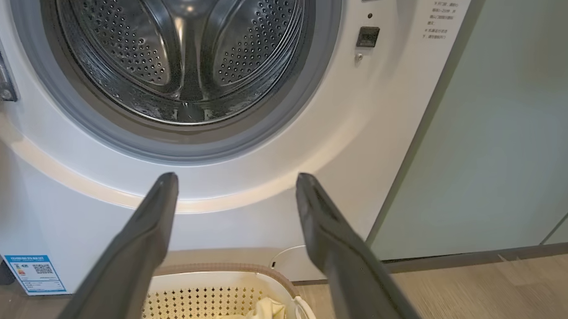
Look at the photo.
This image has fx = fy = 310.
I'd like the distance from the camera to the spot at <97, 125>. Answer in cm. Approximately 33.2cm.
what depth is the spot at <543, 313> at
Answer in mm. Somewhere near 673mm.
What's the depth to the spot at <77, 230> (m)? Maybe 0.404m.
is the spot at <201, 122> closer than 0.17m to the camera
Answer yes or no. No
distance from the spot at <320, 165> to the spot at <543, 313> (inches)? About 24.0in apart.
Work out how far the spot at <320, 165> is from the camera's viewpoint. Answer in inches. Estimated at 16.6in.
